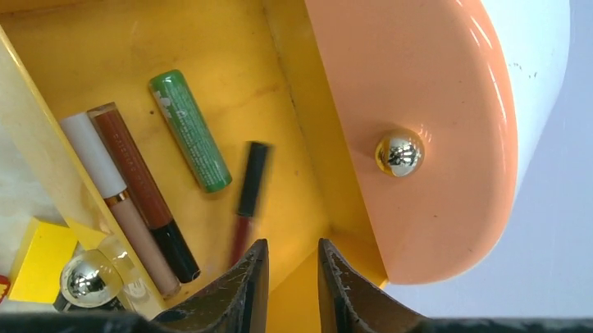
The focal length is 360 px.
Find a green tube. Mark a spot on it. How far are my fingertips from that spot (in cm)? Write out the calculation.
Where the fingertips would meet: at (294, 248), depth ≈ 14.9 cm
Green tube: at (174, 98), depth ≈ 18.2 cm
Ahead = object depth - fingertip depth = 18.2 - 14.9 = 3.3 cm
Right of the fingertips ≈ -6.3 cm
Down from the fingertips ≈ -7.3 cm
Straight-line distance = √(ahead² + right² + down²) = √(3.3² + (-6.3)² + (-7.3)²) = 10.2 cm
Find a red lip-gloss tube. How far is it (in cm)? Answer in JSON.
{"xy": [256, 164], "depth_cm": 21.4}
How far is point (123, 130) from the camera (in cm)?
16.7
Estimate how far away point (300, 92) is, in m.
0.252
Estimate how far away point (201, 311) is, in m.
0.078
